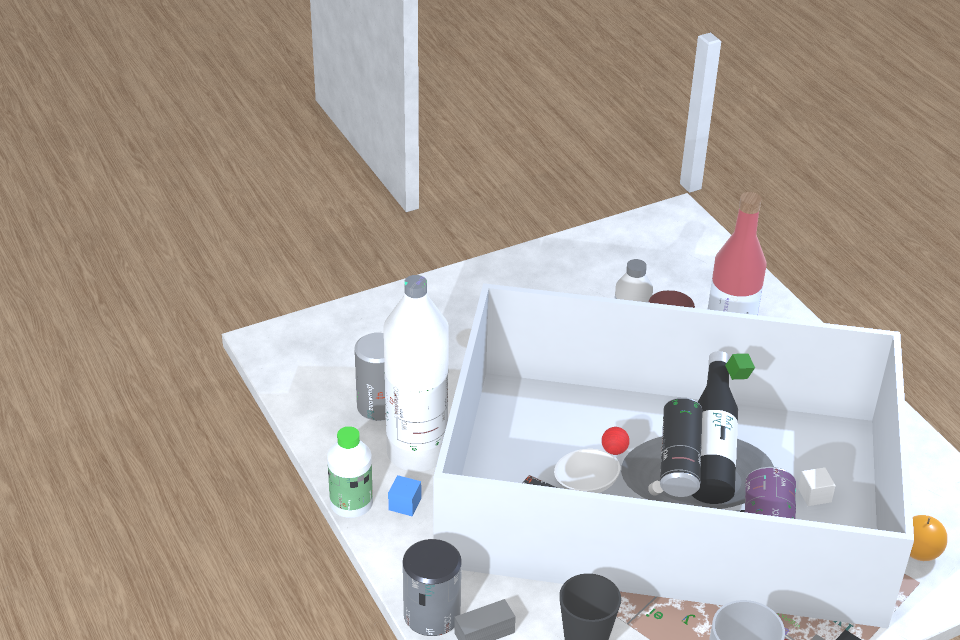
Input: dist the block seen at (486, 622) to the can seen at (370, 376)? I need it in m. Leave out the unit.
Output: 0.4
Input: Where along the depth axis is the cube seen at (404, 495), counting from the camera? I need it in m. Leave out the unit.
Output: 2.2
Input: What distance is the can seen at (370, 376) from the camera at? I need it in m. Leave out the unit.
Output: 2.3
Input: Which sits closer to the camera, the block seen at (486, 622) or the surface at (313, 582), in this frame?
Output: block seen at (486, 622)
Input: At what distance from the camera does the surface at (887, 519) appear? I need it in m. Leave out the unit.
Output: 2.1
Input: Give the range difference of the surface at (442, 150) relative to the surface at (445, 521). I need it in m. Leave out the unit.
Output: 2.0
